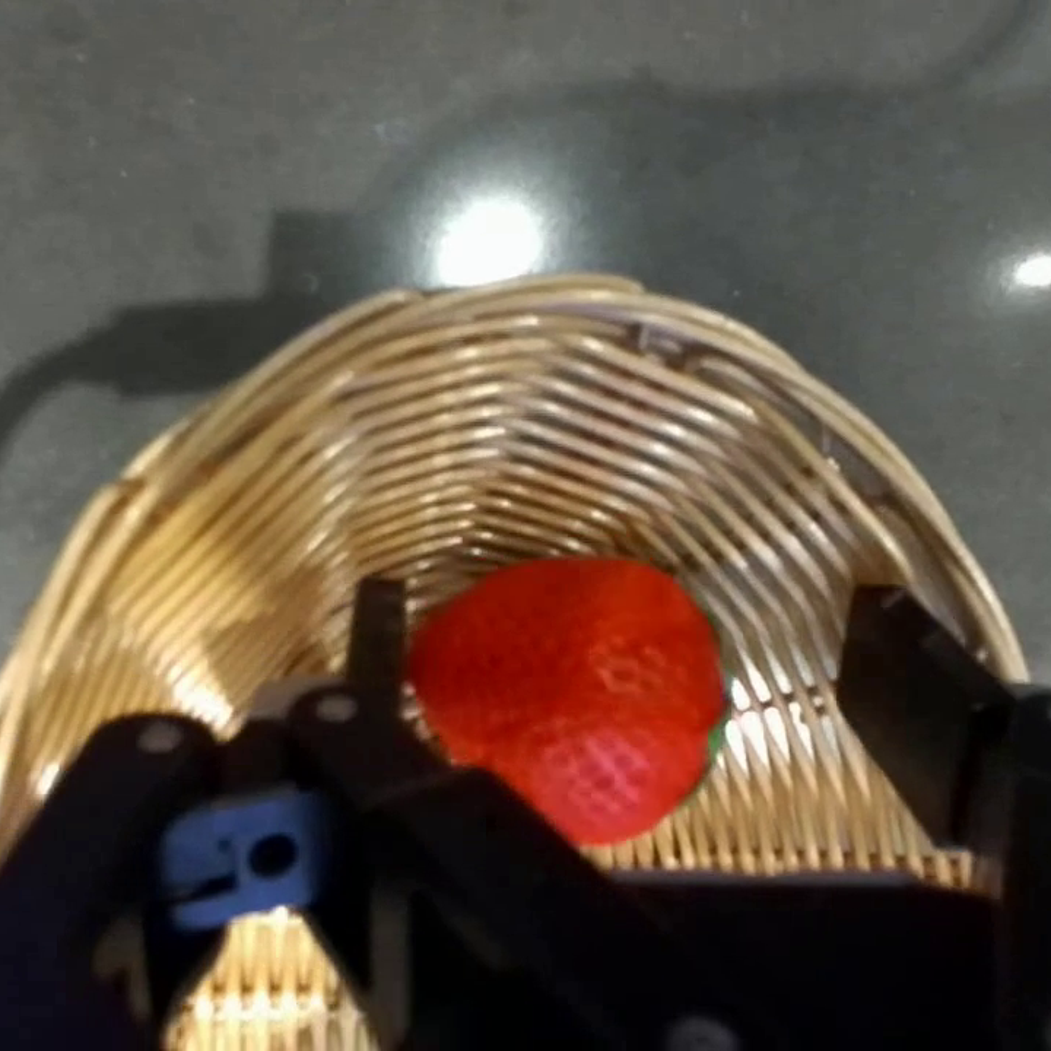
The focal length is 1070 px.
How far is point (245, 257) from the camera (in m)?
0.191
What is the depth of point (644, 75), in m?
0.213
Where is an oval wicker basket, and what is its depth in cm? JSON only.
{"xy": [513, 424], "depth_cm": 16.7}
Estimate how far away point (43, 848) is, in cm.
9.5
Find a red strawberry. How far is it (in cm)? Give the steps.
Pixel: (571, 686)
Endpoints: (457, 595), (706, 768)
Size in pixels = sqrt((706 - 457)^2 + (768 - 595)^2) = 303 px
Actual size ≈ 4.4 cm
Depth = focal length * actual size / size in pixels = 1070 * 4.4 / 303 = 15.5 cm
